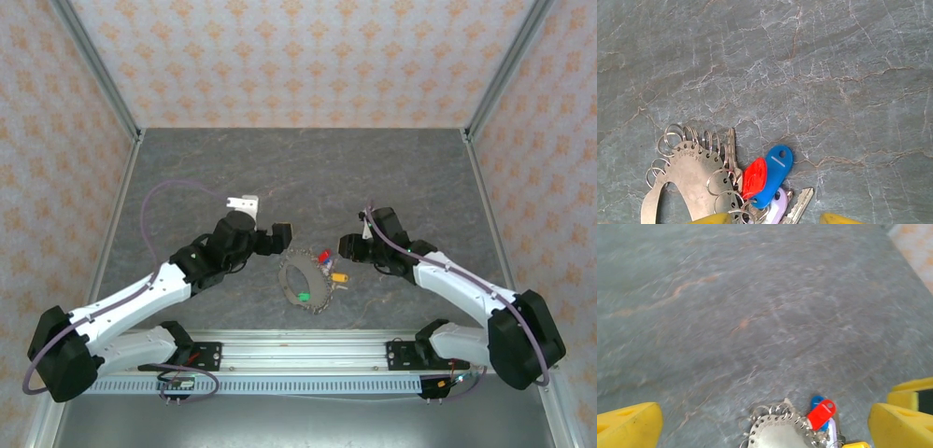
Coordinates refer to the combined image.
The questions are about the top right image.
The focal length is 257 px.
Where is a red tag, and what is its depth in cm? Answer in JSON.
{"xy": [754, 177], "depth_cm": 17.7}
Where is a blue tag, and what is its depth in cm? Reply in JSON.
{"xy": [774, 164], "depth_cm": 18.0}
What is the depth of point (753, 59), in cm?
20.9
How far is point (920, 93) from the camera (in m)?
0.15
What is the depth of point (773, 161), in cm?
18.1
